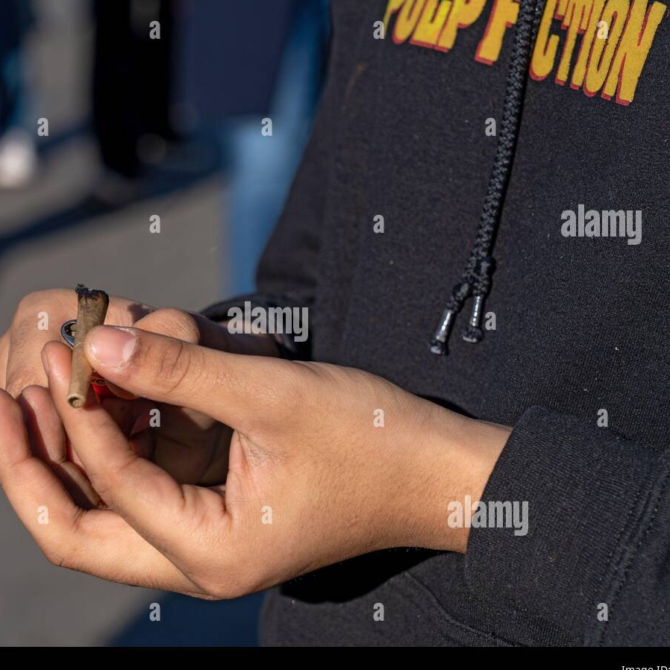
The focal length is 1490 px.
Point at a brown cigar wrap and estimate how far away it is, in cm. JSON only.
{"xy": [83, 327], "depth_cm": 53.5}
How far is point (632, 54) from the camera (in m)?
0.540
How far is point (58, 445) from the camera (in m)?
0.573
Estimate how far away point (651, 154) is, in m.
0.534
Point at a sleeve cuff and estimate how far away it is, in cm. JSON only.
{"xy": [564, 521], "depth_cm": 50.5}
